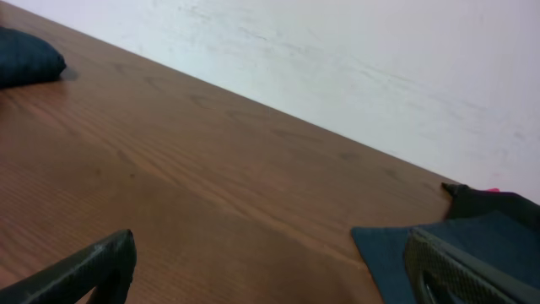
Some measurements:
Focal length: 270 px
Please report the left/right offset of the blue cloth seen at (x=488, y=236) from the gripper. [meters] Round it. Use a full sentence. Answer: The TCP must translate sideways to align with the blue cloth seen at (x=488, y=236), by 0.31 meters to the right.
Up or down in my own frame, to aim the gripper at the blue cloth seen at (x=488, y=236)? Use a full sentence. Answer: For pointing at the blue cloth seen at (x=488, y=236), the required vertical shift in the end effector's frame is down.
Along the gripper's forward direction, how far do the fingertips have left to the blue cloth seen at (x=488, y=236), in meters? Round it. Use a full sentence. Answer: Projected onto the approach axis, the distance from the fingertips to the blue cloth seen at (x=488, y=236) comes to 0.23 meters.
